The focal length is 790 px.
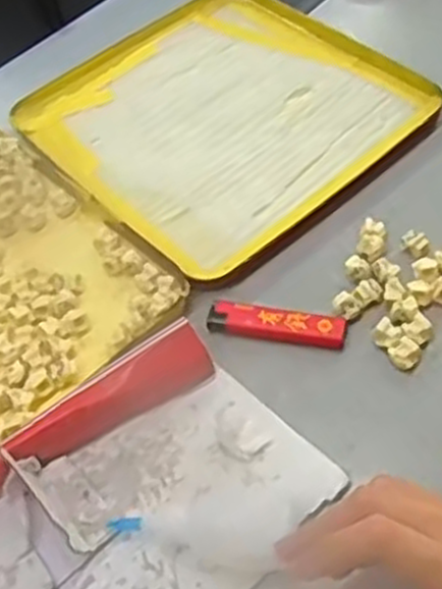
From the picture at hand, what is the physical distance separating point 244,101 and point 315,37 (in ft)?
0.279

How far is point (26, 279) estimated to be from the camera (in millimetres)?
493

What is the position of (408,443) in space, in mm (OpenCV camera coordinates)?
(96, 75, 409)

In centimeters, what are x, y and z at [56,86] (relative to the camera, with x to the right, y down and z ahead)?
(-13.2, -16.7, 62.1)

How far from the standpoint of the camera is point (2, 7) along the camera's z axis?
62.2 centimetres

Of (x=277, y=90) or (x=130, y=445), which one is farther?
(x=277, y=90)

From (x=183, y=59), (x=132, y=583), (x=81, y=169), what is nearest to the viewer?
(x=132, y=583)

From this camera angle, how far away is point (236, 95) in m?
0.588

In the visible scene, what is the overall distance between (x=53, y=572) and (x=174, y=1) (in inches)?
19.41

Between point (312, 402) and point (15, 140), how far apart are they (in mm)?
288

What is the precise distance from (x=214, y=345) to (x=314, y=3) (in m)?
0.367

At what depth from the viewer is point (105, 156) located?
0.556m

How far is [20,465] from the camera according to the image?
40.7 cm

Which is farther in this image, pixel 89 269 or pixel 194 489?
pixel 89 269

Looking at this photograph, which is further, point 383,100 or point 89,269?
point 383,100

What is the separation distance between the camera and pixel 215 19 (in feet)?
2.096

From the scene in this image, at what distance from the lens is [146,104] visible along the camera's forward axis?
0.592 m

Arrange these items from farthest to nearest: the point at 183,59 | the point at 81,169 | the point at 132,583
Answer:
1. the point at 183,59
2. the point at 81,169
3. the point at 132,583

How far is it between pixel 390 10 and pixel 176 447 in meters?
0.430

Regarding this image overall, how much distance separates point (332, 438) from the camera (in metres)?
0.416

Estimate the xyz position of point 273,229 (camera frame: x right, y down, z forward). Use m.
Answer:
(0.034, -0.042, 0.511)

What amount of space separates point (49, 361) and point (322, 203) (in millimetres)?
205

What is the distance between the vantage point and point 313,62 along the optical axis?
596 mm
